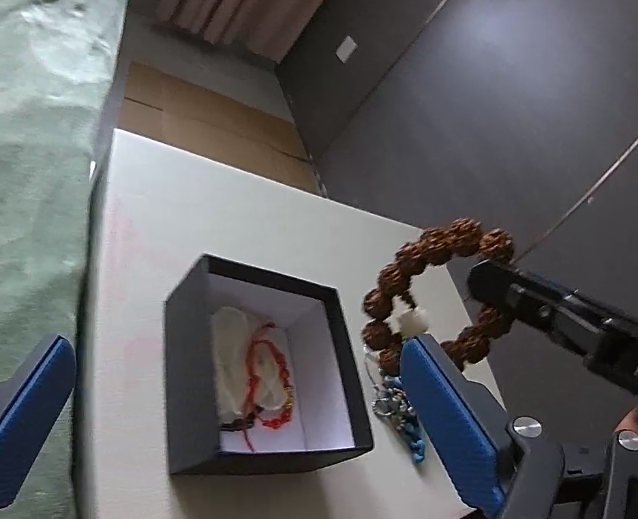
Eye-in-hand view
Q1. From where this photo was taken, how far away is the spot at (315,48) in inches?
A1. 62.6

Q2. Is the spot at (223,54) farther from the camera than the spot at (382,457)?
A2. yes

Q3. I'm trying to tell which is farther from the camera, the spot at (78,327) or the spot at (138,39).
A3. spot at (138,39)

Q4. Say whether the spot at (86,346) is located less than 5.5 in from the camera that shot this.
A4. no

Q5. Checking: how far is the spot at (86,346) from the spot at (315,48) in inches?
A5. 65.4

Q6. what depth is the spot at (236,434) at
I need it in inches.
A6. 9.4

